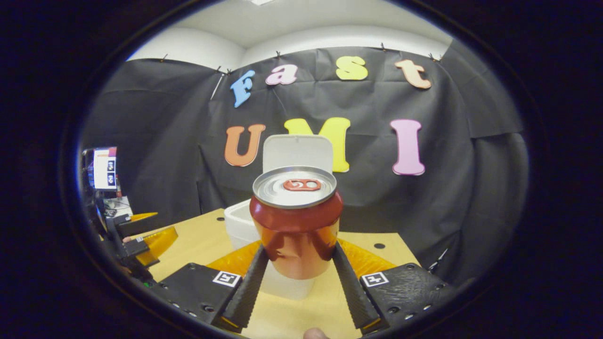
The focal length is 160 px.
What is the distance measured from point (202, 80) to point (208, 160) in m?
0.86

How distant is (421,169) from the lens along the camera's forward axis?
0.53 m

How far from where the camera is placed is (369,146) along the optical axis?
650 mm

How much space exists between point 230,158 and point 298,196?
0.97 meters

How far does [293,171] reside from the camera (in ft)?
0.37

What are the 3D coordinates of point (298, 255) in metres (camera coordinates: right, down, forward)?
(-0.003, 0.066, 0.094)

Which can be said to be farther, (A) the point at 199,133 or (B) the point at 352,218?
(A) the point at 199,133

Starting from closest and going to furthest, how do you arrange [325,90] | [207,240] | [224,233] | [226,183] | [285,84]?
[207,240] → [224,233] → [325,90] → [285,84] → [226,183]

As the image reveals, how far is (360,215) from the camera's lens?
2.237 feet

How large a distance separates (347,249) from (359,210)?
24.59 inches

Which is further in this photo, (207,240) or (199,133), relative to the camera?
(199,133)

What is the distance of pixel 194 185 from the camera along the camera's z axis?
0.96 m

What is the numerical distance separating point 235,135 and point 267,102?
0.34 meters

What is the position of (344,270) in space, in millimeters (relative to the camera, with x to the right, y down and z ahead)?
(30, 79, 86)

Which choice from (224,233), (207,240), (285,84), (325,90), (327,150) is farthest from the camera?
(285,84)

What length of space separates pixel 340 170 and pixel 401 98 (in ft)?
1.81

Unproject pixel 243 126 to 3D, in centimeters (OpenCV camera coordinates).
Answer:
(-39.7, -37.0, 90.8)

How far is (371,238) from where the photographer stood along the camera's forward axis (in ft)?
2.07

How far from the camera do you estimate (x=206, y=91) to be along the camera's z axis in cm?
91.6

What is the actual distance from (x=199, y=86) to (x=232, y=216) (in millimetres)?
1342

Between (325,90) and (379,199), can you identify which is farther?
(325,90)

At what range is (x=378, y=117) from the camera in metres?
0.62

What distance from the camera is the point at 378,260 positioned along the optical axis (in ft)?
0.28
